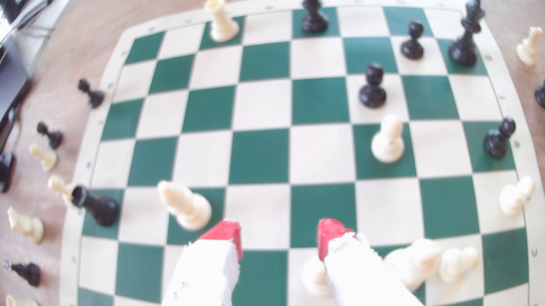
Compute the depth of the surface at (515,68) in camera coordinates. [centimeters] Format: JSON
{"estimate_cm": 21.4}

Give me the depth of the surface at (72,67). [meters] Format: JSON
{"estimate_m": 0.293}

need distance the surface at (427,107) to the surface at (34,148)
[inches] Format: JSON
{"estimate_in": 11.9}

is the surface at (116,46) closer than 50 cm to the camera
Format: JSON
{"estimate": true}

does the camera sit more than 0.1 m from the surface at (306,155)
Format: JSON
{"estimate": true}

